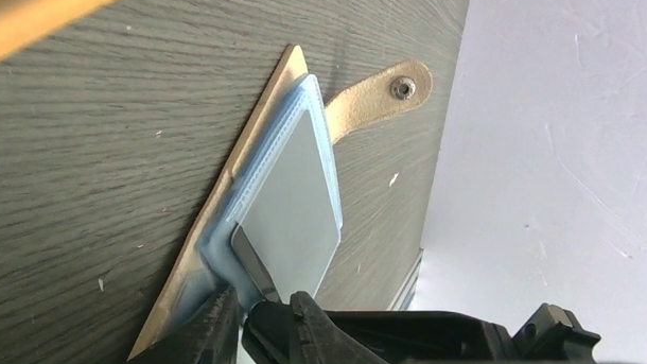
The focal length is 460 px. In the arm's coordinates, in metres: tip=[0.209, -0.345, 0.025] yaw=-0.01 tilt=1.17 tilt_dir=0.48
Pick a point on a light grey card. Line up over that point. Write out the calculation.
Light grey card: at (290, 211)
Spot straight below the gripper: (242, 292)
Offset right in the picture ~ 0.040 m
Offset up in the picture ~ 0.015 m
Picture right, in the arm's axes = (cos(yaw), sin(yaw)) = (cos(-0.01), sin(-0.01)) = (1.000, -0.010)
Picture up, in the arm's axes = (-sin(yaw), cos(yaw)) = (0.010, 1.000)
Move = offset right * picture right + offset up * picture up = 0.040 * (1.000, -0.010) + 0.015 * (0.010, 1.000) = (0.040, 0.015) m
Goal = tip + move = (0.209, -0.345) + (0.040, 0.015) = (0.249, -0.330) m
Distance to move = sqrt(0.040**2 + 0.015**2) = 0.043 m
Lined up before the move (within 0.02 m)? 0.043 >= 0.02, so no
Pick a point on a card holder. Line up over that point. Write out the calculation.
Card holder: at (370, 90)
Spot straight below the gripper: (242, 292)
Offset right in the picture ~ 0.098 m
Offset up in the picture ~ 0.055 m
Picture right, in the arm's axes = (cos(yaw), sin(yaw)) = (cos(-0.01), sin(-0.01)) = (1.000, -0.010)
Picture up, in the arm's axes = (-sin(yaw), cos(yaw)) = (0.010, 1.000)
Move = offset right * picture right + offset up * picture up = 0.098 * (1.000, -0.010) + 0.055 * (0.010, 1.000) = (0.099, 0.054) m
Goal = tip + move = (0.209, -0.345) + (0.099, 0.054) = (0.308, -0.291) m
Distance to move = sqrt(0.099**2 + 0.054**2) = 0.113 m
Lined up before the move (within 0.02 m)? 0.113 >= 0.02, so no
